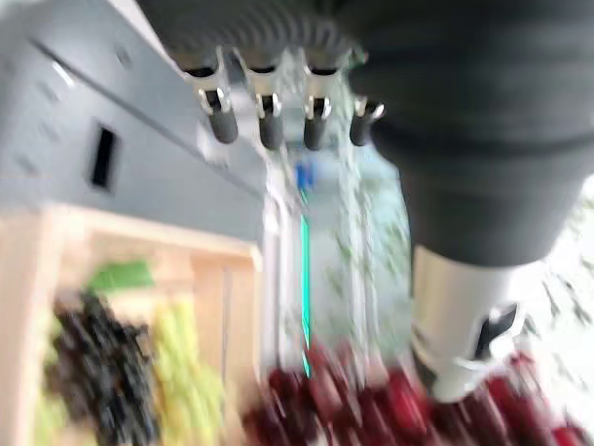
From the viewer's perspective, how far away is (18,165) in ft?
1.016

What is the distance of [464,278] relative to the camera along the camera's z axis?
6.8 cm

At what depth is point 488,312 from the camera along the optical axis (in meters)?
0.070

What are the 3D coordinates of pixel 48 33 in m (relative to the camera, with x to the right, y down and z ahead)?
(-0.267, -0.203, 0.347)

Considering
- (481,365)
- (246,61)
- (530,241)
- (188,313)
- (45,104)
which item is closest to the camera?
(530,241)

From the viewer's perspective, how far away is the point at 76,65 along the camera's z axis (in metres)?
0.378

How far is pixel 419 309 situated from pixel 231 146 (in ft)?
2.240

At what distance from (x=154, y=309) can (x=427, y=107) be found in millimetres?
479

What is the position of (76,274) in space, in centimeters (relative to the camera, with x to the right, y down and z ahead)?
(-25.1, 5.9, 35.4)

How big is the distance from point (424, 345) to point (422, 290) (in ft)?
0.069

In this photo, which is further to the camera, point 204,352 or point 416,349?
point 204,352

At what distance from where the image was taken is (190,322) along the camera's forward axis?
0.515 metres

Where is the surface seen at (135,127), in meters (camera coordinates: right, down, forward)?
(-0.230, -0.136, 0.455)

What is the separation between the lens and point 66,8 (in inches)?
14.59

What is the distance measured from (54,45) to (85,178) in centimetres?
14.4

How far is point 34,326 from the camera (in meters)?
0.219

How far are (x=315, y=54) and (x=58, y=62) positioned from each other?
39.3 cm

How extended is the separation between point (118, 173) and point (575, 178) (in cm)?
46.8

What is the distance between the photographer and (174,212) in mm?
512

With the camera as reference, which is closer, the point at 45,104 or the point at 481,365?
the point at 481,365

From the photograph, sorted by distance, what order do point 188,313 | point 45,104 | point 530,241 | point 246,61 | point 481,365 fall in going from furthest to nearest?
point 188,313 → point 45,104 → point 246,61 → point 481,365 → point 530,241

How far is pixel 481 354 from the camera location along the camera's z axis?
7.9 cm

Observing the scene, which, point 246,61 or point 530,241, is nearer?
point 530,241
